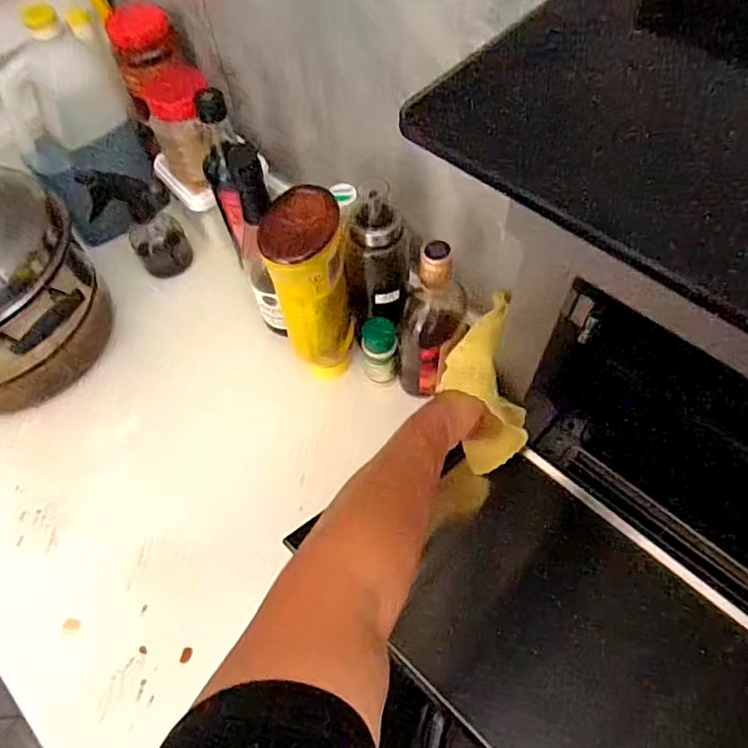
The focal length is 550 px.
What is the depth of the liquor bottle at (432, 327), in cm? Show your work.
Endpoints: (450, 246), (411, 395)
True span ≈ 15.7 cm
Apparent span = √((450 − 411)² + (395 − 246)²) = 154 px
Depth = focal length × true span ÷ apparent span = 550 × 15.7 ÷ 154 = 56.1 cm
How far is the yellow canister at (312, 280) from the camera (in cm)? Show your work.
Endpoints: (299, 184), (320, 373)
True span ≈ 19.7 cm
Apparent span = √((320 − 299)² + (373 − 184)²) = 190 px
Depth = focal length × true span ÷ apparent span = 550 × 19.7 ÷ 190 = 57.0 cm
